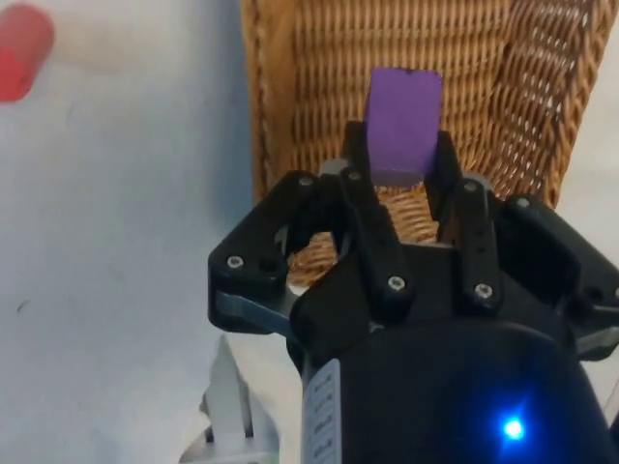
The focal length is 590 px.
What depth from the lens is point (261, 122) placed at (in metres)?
0.30

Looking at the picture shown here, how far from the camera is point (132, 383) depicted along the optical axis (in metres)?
0.52

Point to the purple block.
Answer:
(401, 125)

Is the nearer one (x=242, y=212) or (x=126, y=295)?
(x=242, y=212)

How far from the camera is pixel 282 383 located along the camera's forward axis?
0.54 m

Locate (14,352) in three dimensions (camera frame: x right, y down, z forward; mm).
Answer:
(-241, 89, 482)

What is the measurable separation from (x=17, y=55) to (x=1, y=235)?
0.17m

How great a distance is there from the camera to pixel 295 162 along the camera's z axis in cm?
38.1

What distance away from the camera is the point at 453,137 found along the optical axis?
15.18 inches

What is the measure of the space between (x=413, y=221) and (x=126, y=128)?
0.646 feet

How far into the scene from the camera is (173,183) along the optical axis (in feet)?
1.31

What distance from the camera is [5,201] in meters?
0.39

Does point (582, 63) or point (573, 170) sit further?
point (573, 170)

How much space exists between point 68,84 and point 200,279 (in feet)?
0.57

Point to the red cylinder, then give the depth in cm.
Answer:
[21,50], 27.9 cm

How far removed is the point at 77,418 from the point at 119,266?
194 mm

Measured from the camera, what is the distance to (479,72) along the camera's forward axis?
362 mm

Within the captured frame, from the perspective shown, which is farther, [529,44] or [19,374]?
[19,374]

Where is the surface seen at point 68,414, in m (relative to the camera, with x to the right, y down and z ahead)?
(-0.221, 0.157, 0.541)
